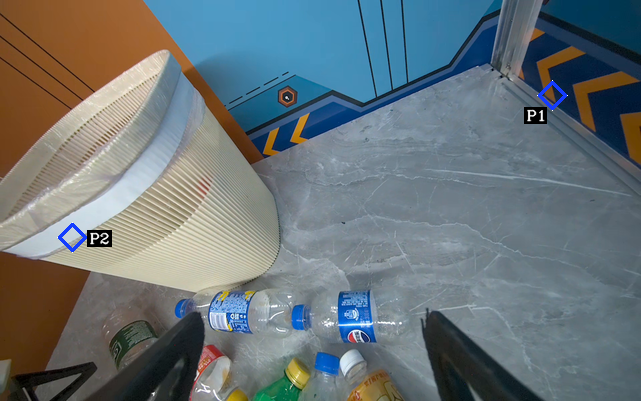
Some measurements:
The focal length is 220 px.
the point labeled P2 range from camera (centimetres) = 23
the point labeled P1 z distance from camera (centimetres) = 42
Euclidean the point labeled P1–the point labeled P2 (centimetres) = 75
